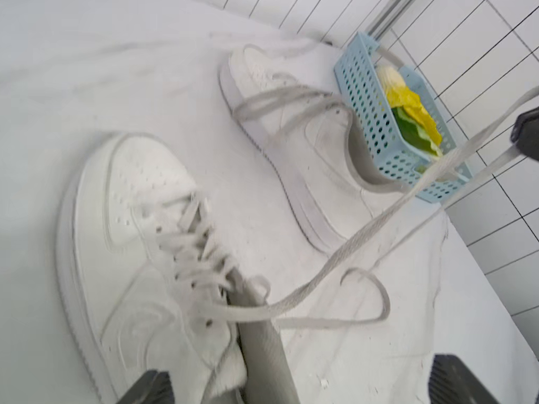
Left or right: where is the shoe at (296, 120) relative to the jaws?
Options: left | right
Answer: right
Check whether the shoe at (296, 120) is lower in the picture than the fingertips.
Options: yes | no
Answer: no
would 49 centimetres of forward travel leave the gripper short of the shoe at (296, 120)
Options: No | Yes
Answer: No
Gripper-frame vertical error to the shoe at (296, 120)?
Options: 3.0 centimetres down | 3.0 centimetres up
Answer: 3.0 centimetres down
